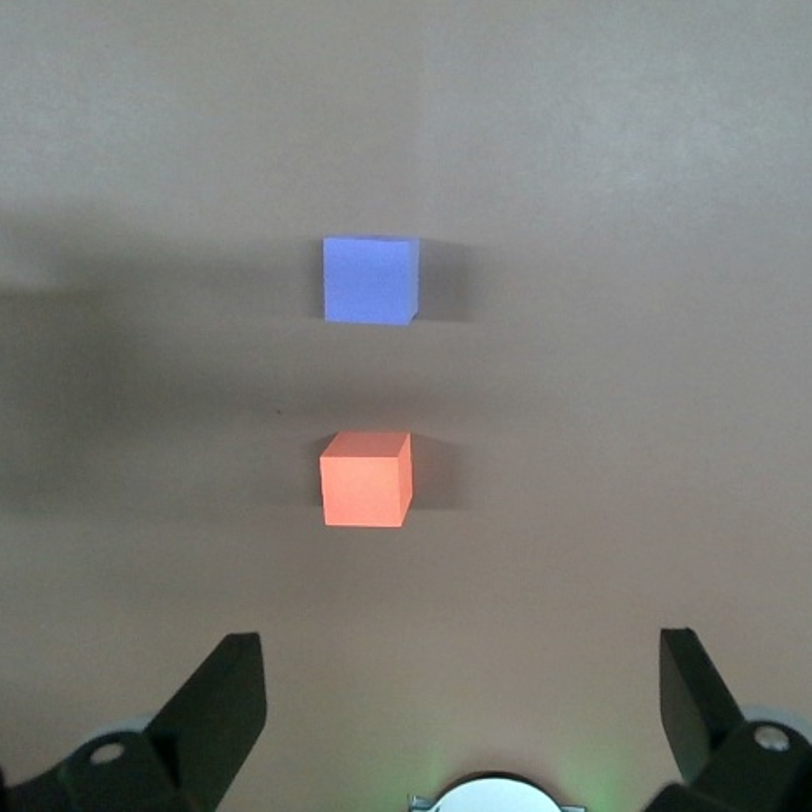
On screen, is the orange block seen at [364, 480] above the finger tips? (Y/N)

Y.

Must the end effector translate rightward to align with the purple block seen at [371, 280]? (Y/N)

N.

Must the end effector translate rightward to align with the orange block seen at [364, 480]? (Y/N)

N.

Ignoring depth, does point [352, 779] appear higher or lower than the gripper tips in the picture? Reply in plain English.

Point [352, 779] is lower in the picture.

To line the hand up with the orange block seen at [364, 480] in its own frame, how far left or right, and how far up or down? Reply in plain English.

In the gripper frame, pointing the fingers straight at the orange block seen at [364, 480] calls for a shift of 0.098 m left and 0.048 m down.

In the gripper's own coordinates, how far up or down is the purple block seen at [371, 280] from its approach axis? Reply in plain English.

The gripper's vertical error to the purple block seen at [371, 280], expressed in its own frame, is 0.105 m up.

